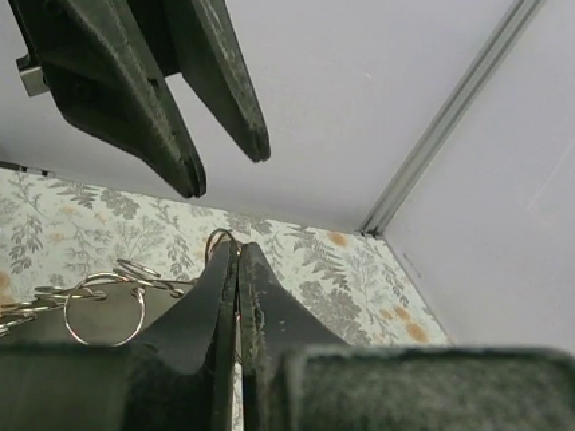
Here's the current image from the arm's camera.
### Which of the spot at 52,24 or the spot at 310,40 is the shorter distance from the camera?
The spot at 52,24

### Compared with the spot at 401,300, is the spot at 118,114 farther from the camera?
No

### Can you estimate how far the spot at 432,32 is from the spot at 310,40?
About 21.1 centimetres

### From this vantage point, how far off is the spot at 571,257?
About 75.9 centimetres

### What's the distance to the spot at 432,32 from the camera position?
About 85.8 centimetres

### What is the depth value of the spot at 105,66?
About 13.8 centimetres

